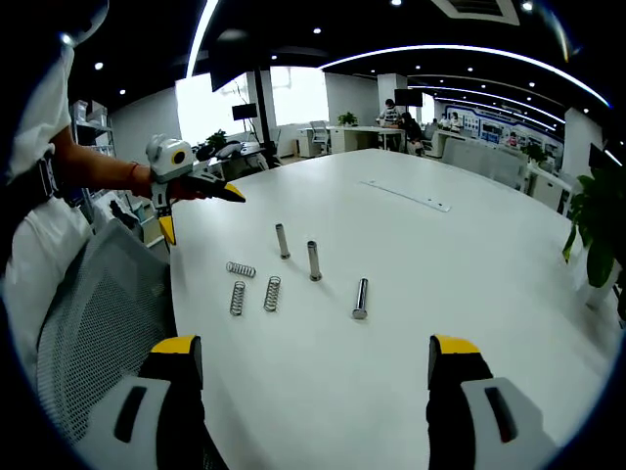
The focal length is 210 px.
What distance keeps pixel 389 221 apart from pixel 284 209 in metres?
0.25

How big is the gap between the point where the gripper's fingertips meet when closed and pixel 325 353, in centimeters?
8.5

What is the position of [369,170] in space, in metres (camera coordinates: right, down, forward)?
(0.201, -0.275, 0.738)

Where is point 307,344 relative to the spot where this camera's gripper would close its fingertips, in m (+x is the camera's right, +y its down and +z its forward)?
(-0.014, 0.047, 0.078)

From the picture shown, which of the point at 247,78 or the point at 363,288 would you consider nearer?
the point at 363,288

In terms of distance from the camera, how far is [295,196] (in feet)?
1.85

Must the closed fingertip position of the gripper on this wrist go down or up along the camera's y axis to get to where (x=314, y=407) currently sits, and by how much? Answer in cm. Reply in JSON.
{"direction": "down", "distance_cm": 8.7}

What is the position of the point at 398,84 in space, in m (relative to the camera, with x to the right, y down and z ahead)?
(2.256, -4.347, 4.105)

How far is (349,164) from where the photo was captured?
2.754 feet

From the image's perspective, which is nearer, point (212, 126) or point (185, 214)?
point (185, 214)

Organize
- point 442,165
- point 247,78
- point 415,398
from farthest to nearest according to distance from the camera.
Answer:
point 247,78, point 442,165, point 415,398

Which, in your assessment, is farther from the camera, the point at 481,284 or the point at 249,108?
the point at 249,108

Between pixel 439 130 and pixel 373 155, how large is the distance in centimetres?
408.3

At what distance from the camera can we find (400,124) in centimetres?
338.2

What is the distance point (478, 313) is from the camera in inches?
7.68

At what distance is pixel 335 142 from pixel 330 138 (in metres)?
0.33

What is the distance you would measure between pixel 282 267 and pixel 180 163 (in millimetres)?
239

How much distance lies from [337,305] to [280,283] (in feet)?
0.29

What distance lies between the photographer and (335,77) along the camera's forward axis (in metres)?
4.40

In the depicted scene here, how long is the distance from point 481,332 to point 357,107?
659.3 cm

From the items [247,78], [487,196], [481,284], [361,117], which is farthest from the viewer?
[361,117]

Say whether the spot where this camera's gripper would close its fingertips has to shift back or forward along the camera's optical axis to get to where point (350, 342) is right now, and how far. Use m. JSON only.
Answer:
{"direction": "forward", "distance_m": 0.075}

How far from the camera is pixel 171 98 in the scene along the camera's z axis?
2670mm

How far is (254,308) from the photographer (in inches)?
9.78

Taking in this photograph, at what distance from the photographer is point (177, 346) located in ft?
0.26

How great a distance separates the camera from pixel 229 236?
16.13 inches

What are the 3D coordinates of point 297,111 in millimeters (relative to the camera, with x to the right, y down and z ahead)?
(-472, -3326, 4443)
